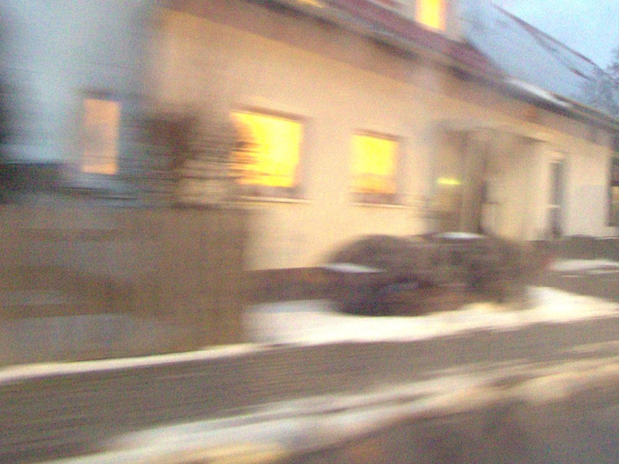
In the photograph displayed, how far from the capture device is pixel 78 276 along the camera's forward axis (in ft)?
16.3

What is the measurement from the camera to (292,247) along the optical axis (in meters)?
8.64

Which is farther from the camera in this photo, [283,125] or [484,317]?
[283,125]

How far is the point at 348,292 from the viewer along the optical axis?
6788 mm

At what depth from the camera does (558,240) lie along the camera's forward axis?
14.8 meters

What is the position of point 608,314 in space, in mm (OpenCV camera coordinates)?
(3976, 1065, 7250)

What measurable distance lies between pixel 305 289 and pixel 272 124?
234 cm

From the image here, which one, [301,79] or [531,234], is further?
[531,234]

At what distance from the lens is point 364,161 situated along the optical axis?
32.9ft

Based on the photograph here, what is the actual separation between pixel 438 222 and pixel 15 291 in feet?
16.2

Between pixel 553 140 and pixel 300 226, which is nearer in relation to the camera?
pixel 300 226

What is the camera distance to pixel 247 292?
548 centimetres

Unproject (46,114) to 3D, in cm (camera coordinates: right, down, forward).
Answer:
(-390, -171, 939)

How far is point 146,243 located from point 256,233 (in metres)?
0.94

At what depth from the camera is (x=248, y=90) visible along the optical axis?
7924 millimetres

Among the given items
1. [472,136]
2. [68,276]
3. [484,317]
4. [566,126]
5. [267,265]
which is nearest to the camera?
[68,276]

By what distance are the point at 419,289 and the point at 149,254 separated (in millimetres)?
3097

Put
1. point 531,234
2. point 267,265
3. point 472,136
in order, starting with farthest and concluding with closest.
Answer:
point 531,234 > point 472,136 > point 267,265

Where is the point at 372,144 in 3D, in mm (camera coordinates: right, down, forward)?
(1124, -1482, 10122)

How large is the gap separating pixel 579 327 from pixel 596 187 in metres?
11.5

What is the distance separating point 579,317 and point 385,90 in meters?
4.87

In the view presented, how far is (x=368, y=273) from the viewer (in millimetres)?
6725

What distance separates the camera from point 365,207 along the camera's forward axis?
31.5 ft
